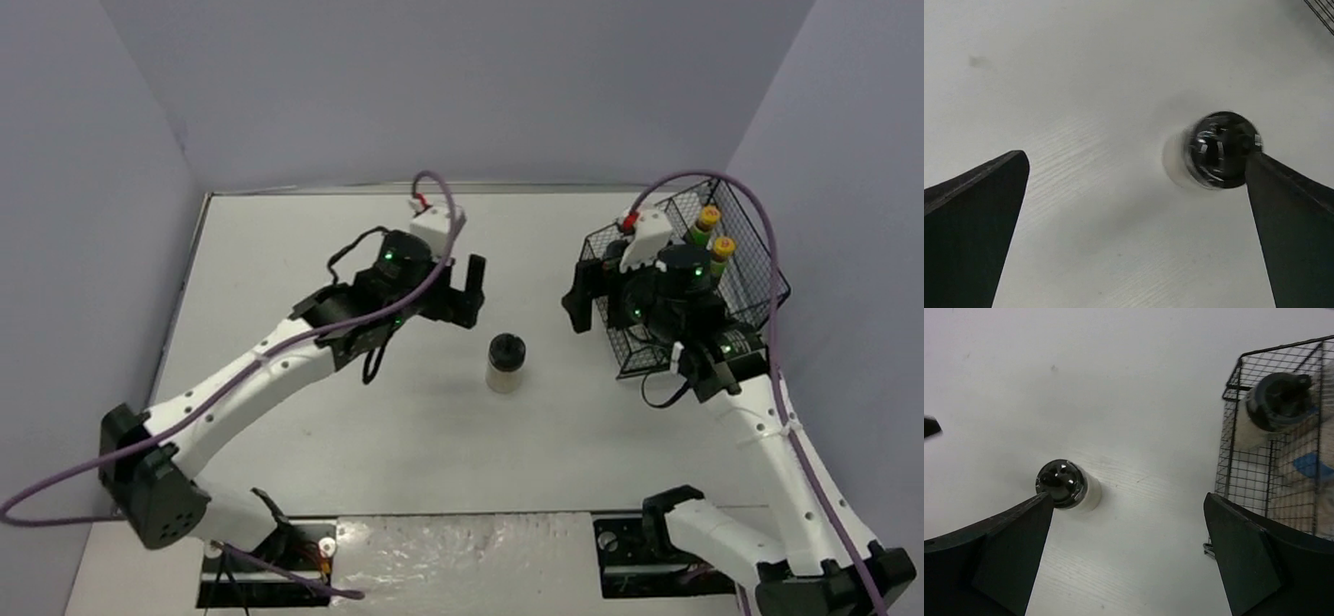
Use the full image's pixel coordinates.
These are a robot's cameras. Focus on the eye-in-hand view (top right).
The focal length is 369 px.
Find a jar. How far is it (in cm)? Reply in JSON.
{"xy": [1218, 151], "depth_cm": 28.8}
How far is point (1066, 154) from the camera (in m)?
0.376
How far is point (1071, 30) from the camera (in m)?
0.402
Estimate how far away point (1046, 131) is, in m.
0.377
